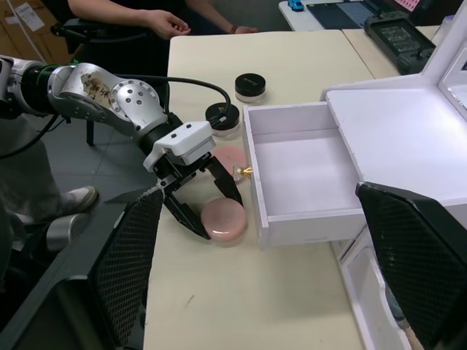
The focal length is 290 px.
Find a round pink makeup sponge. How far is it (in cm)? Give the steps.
Position in the image: (222, 215)
Opposite edges: (214, 200), (235, 238)
Size in pixels = √((235 - 214)² + (238 - 200)²) = 43 px
True size ≈ 5.3 cm
Distance from the camera = focal length · true size / size in pixels = 290 · 5.3 / 43 = 35.7 cm
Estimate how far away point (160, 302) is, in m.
0.29
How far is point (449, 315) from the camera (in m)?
0.06
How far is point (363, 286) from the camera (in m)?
0.27
